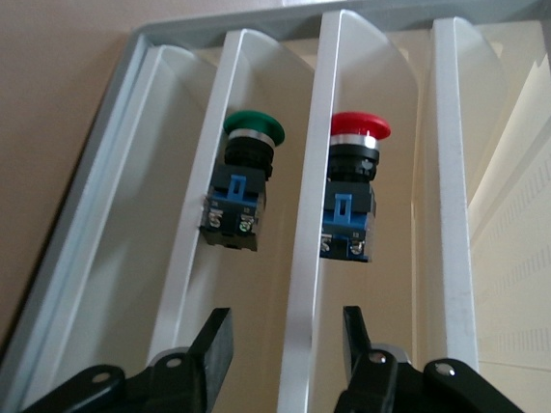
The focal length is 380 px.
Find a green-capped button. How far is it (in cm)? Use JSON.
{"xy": [256, 121], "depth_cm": 22.2}
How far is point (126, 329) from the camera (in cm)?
23.5
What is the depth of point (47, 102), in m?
0.21
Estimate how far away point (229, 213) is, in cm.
20.0
